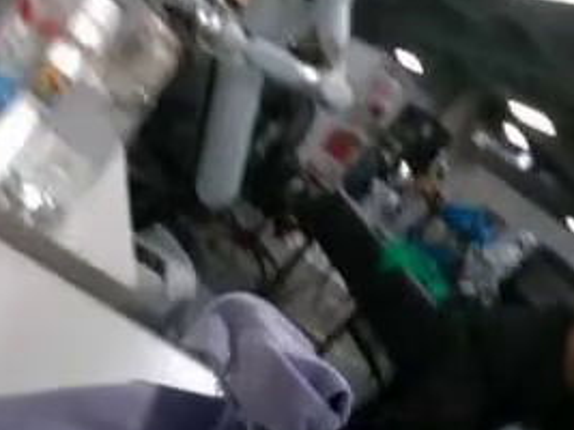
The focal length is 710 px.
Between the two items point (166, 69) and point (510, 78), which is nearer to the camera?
point (166, 69)

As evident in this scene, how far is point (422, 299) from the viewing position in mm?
2455

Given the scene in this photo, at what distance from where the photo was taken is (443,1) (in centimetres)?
794.1

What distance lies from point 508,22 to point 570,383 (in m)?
7.202

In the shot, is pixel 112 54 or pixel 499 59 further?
pixel 499 59

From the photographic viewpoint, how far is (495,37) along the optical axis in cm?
791.3

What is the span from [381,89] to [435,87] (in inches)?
104.31

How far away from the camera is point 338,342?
4042mm

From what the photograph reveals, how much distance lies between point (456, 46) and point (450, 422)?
23.179ft

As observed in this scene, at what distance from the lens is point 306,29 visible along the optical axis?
2255 millimetres

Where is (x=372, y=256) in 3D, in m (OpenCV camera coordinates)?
(0.336, 0.170, 2.807)

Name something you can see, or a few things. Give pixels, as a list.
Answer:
- purple fabric [263,364]

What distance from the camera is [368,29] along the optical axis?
805.1 cm

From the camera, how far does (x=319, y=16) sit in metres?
2.120

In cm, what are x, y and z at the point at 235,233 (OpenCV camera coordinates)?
(-31.2, 11.6, 425.6)

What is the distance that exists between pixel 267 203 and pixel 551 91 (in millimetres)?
5104

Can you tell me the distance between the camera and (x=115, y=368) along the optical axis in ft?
1.688

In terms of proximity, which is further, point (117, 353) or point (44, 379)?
point (117, 353)
